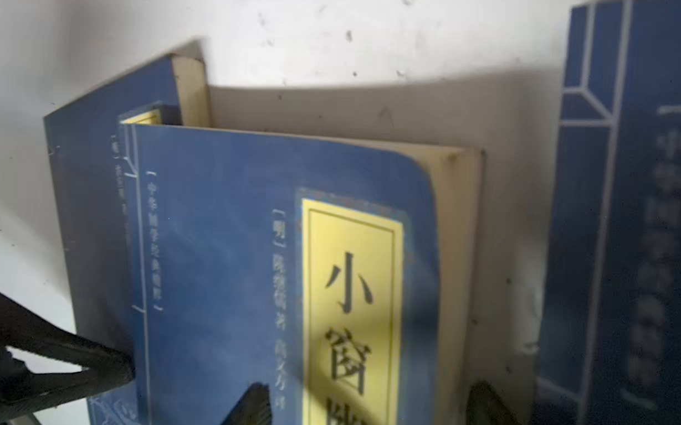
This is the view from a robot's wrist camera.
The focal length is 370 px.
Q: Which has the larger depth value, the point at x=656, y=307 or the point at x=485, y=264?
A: the point at x=485, y=264
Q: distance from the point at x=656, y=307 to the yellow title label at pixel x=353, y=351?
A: 6.2 cm
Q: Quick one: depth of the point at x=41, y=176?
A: 24.9 cm
